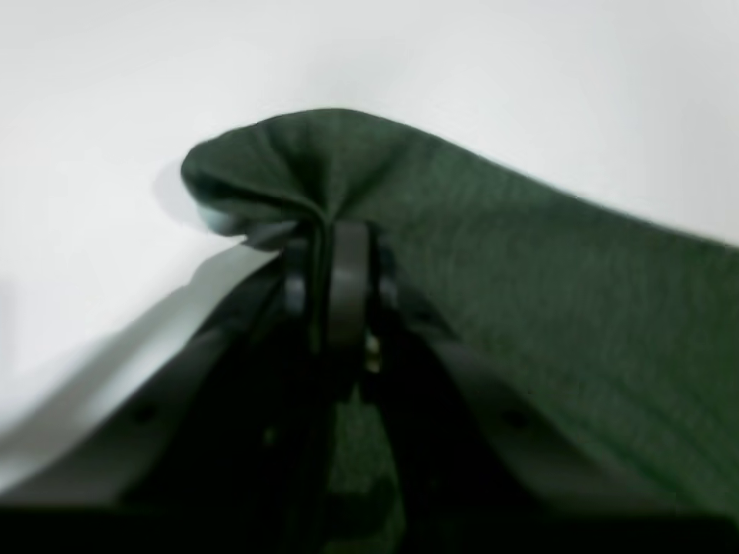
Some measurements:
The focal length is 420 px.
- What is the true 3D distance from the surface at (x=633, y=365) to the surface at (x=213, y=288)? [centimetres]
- About 16.6cm apart.
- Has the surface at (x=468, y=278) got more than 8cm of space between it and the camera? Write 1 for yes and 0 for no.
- 1
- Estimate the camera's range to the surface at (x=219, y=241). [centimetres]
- Close to 11.4cm.
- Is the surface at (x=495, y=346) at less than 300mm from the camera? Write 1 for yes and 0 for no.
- 1
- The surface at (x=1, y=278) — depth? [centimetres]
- Roughly 9.4cm.
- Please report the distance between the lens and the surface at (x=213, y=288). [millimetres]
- I'd estimate 113mm.
